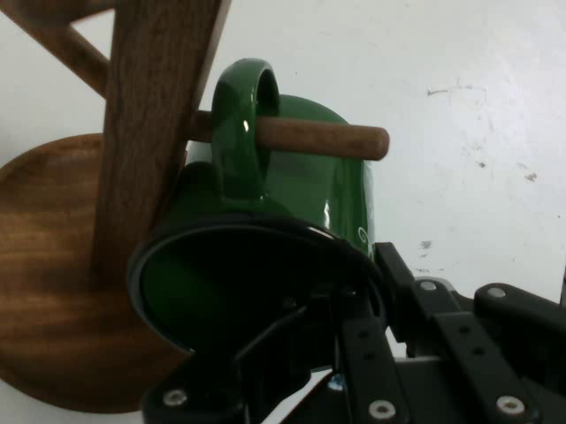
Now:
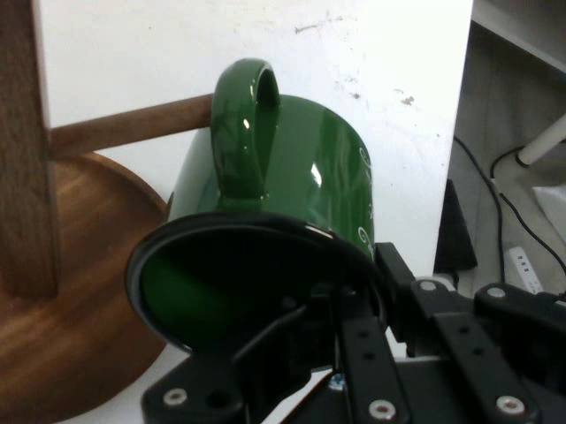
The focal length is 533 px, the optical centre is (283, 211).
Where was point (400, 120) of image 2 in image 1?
[522, 195]
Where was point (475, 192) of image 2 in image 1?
hidden
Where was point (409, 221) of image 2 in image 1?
hidden
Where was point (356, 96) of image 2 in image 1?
[482, 165]
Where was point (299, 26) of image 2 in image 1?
[431, 90]
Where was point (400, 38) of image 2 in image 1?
[525, 114]
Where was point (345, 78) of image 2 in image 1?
[472, 145]
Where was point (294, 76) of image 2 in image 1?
[424, 137]
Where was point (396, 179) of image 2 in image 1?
[517, 255]
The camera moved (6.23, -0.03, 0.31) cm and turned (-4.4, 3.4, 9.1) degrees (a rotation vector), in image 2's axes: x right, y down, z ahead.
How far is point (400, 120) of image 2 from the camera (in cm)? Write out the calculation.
Match in image 1: (522, 195)
Lens distortion: small
Corrected for the turn = (522, 195) rotated by (4.4, -3.4, -9.1) degrees = (478, 120)
Shift in x = 478 - 400 = 78 px
Pixels from centre = 478 - 283 = 195 px
Depth = (focal length * move right - pixels from centre * move ahead) / shift = (533 * 6.23 - 195 * 0.31) / 78 = (3320.59 - 60.45) / 78 = 3260.14 / 78 = 41.8 cm
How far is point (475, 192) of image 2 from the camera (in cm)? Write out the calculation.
Match in image 1: hidden, so can't triangulate
Depth ≈ 119.0 cm
